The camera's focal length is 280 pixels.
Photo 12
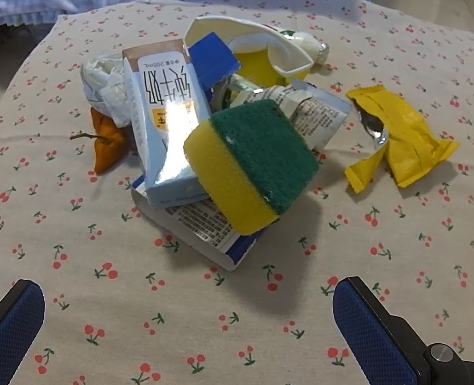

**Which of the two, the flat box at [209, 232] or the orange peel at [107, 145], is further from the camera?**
The orange peel.

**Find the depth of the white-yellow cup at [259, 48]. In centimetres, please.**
27.2 centimeters.

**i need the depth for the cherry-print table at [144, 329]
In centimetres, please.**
17.5 centimeters.

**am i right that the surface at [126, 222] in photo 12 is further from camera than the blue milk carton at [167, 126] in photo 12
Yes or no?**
Yes.

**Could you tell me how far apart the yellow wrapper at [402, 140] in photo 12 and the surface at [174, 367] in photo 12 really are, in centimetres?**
24.5 centimeters.

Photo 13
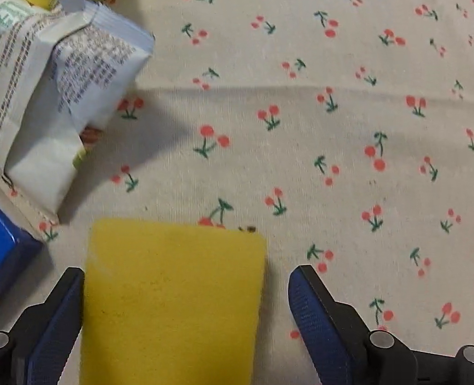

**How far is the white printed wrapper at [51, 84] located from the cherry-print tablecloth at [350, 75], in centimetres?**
13.9 centimeters.

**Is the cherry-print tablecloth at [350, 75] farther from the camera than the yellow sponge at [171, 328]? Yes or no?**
Yes.

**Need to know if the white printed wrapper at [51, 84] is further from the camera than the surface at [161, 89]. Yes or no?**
No.

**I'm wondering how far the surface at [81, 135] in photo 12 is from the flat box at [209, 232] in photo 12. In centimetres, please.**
17.1 centimeters.

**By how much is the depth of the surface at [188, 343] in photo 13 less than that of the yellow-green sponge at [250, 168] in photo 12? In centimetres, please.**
4.5 centimeters.

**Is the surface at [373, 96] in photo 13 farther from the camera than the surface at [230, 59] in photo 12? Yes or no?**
No.

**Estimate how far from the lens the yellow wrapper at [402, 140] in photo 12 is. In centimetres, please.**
24.9 centimeters.

